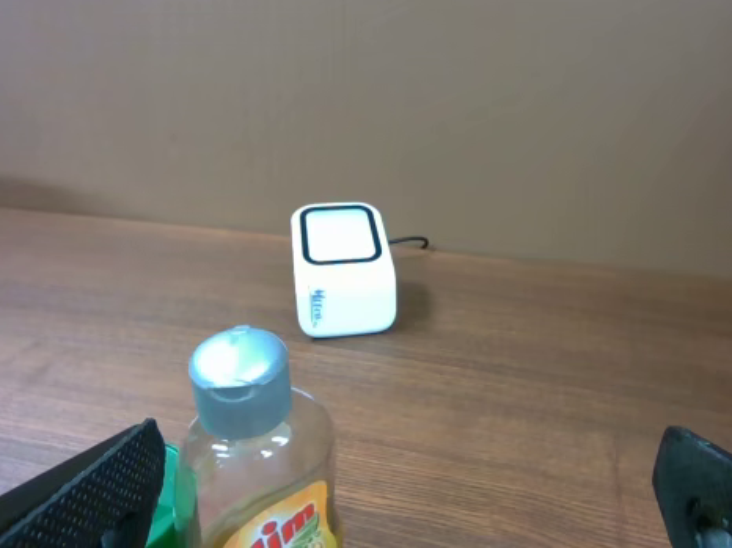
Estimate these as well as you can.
<question>Relative to the white barcode scanner, does the bottle at (255, 462) belong to the foreground or the background of the shot?</question>
<answer>the foreground</answer>
<question>Assuming the bottle at (255, 462) and the white barcode scanner were identical in real size, which would cover more pixels, the white barcode scanner or the bottle at (255, 462)?</question>
<answer>the bottle</answer>
